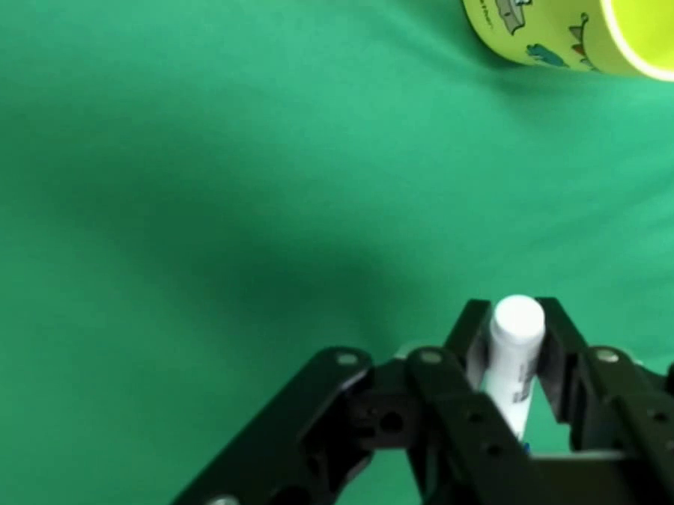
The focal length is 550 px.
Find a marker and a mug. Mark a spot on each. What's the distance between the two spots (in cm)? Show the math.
Marker: at (514, 370), depth ≈ 15.9 cm
Mug: at (565, 40), depth ≈ 20.4 cm
Difference in the image plane ≈ 11.8 cm
Depth difference = 20.4 - 15.9 = 4.5 cm
Total distance = √(difference in the image plane² + depth difference²) = √(11.8² + 4.5²) = 12.6 cm
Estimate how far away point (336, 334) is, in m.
0.29
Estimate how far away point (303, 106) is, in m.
0.24
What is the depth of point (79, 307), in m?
0.24
